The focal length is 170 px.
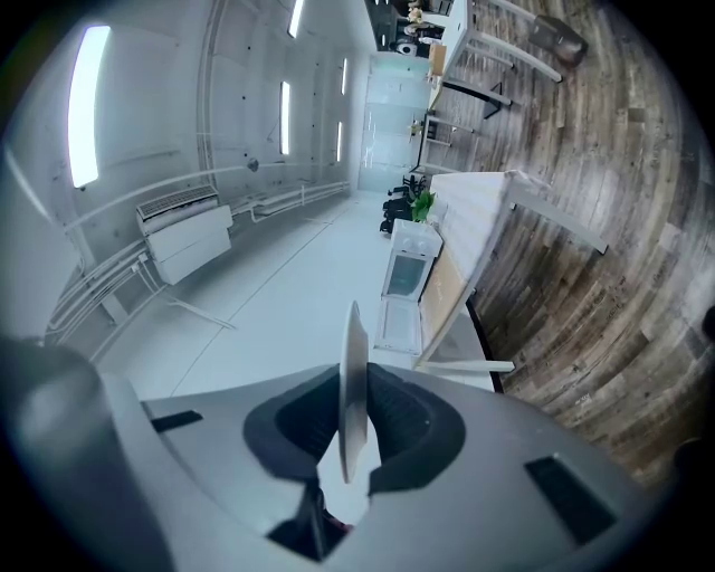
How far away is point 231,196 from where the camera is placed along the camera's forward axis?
227.1cm

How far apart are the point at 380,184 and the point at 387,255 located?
13.695 feet

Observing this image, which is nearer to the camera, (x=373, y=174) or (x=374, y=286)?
(x=374, y=286)

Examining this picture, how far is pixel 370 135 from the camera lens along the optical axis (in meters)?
4.163

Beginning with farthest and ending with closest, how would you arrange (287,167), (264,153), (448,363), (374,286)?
1. (287,167)
2. (264,153)
3. (374,286)
4. (448,363)

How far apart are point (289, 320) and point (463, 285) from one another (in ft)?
3.852

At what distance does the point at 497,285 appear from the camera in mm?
1206

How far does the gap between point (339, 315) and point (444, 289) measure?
2.817 ft

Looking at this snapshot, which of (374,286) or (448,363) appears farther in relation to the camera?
(374,286)

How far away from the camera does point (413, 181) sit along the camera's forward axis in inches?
181.36

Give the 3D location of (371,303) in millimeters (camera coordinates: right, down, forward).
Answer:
(127, 169, 1486)

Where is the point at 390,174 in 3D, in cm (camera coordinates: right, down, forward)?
(108.6, -358.0, 489.8)

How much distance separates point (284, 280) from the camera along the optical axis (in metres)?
1.621

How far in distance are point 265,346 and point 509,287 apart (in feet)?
6.122

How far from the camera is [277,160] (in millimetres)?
3003

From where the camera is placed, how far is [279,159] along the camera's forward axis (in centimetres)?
305.3

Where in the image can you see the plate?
(352,391)

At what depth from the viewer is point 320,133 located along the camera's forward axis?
3.946 metres
